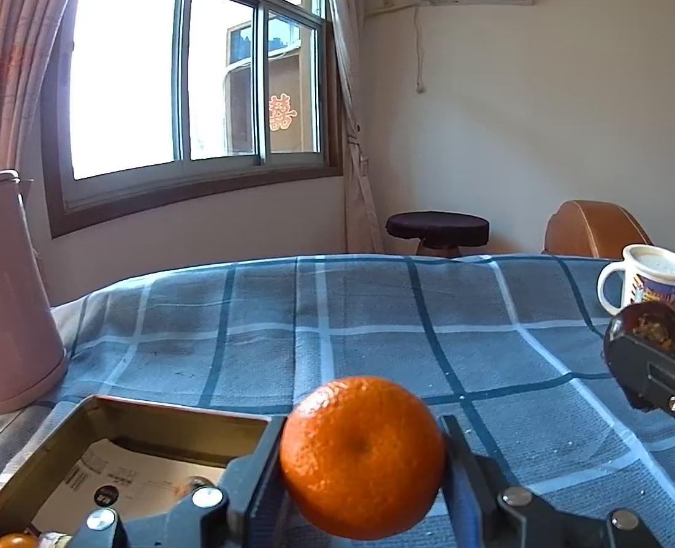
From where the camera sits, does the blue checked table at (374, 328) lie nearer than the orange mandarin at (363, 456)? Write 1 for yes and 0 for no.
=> 0
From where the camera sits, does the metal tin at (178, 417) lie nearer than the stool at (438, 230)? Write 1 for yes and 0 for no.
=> 1
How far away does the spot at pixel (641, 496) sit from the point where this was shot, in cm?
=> 14.0
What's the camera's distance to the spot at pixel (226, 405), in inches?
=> 10.6
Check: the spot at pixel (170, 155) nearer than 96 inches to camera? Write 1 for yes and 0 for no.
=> 1
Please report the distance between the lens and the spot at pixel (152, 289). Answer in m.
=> 0.402
